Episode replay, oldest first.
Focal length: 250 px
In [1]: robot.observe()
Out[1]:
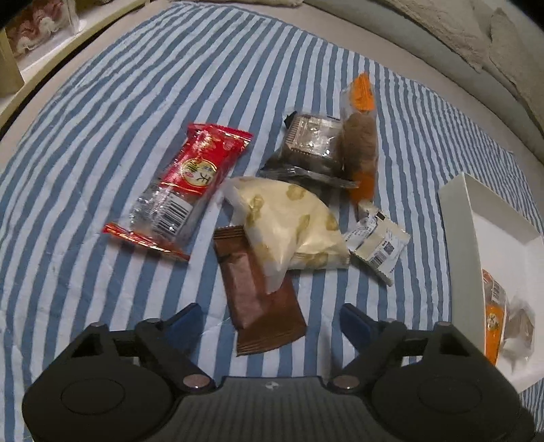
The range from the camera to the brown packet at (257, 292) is 17.1 cm.
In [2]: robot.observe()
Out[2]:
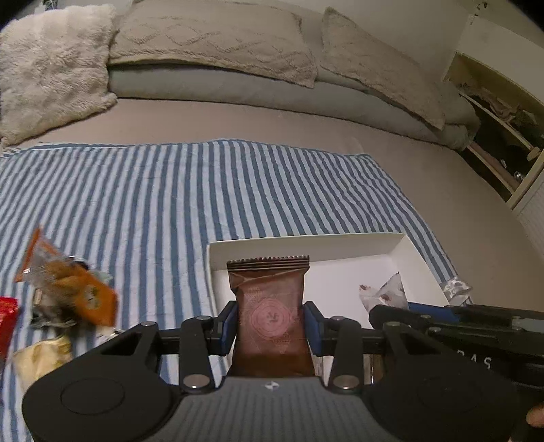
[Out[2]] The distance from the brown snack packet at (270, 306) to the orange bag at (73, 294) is 19.4 cm.
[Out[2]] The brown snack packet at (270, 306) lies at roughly 13.5 cm from the camera.
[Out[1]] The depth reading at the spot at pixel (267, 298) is 17.2 cm.
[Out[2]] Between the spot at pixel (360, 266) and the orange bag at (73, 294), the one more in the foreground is the orange bag at (73, 294).
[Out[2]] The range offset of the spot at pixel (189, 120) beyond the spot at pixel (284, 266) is 41.3 cm.
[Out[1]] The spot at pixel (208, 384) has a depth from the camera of 6.0 cm.
